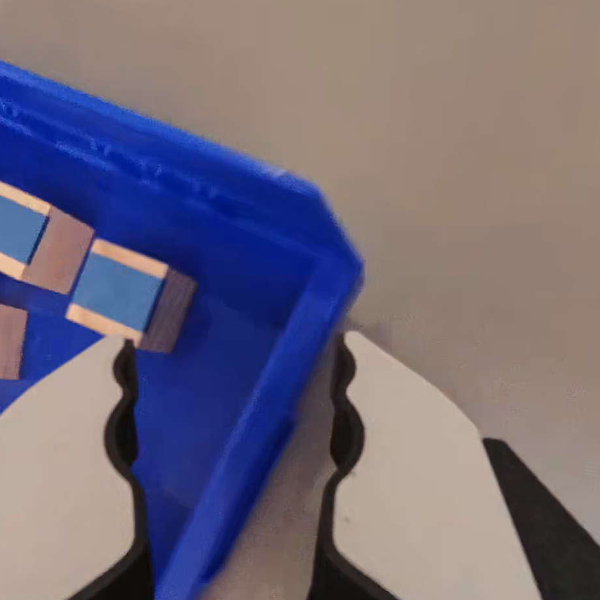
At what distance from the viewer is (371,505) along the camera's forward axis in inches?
3.00

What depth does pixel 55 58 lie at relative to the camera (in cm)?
30.5

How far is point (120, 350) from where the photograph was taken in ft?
0.367

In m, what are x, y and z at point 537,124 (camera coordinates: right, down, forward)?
(0.098, -0.071, 0.253)

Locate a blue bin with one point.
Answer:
(224, 427)

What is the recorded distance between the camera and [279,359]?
0.198 meters

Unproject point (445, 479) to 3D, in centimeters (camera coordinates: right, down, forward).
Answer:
(2.2, 2.9, 8.3)

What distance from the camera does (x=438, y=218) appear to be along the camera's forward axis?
252mm

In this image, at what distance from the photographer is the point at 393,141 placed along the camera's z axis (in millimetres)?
262

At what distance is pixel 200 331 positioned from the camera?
0.846 feet

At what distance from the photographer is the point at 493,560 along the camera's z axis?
69 millimetres
